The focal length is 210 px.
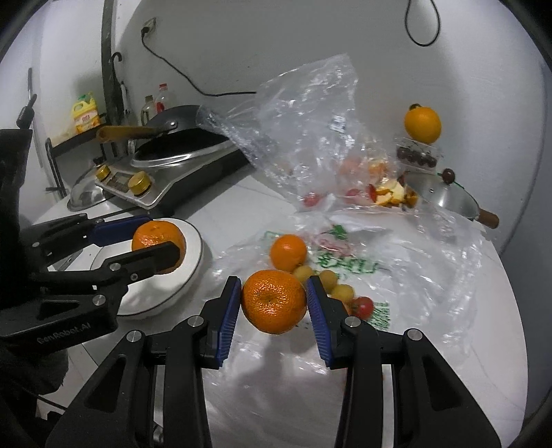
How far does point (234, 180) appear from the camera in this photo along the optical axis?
1.563 ft

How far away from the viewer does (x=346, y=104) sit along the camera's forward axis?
12.19 inches

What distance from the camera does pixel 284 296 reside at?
0.372 ft

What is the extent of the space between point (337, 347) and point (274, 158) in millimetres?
373

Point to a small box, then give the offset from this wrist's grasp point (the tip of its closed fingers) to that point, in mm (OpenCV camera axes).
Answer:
(417, 156), offset (347, -201, 276)

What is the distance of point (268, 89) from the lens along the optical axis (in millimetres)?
270

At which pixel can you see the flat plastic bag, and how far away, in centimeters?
[397,276], 22.7 centimeters

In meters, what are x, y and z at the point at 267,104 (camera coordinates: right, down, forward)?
(-0.008, -0.192, 0.298)

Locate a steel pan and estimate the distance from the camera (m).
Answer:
[442,198], 0.272 m

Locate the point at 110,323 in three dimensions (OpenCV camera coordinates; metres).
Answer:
(-0.075, 0.046, 0.070)

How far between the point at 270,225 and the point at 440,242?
24.3 centimetres

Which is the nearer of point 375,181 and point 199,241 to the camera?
point 199,241

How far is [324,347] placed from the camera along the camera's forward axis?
72mm

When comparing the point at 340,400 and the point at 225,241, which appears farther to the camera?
the point at 225,241

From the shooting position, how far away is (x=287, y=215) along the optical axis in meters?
0.35

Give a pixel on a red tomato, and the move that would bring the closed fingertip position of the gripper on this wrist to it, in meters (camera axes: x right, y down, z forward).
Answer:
(364, 307), offset (0.089, 0.044, 0.054)

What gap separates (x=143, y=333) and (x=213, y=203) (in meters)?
0.35

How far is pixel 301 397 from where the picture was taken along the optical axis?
0.14 m

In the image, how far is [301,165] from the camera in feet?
1.14

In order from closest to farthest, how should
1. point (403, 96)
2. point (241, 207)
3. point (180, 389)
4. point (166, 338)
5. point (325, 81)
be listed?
point (180, 389), point (166, 338), point (325, 81), point (241, 207), point (403, 96)

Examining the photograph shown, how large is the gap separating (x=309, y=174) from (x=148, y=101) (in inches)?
30.76
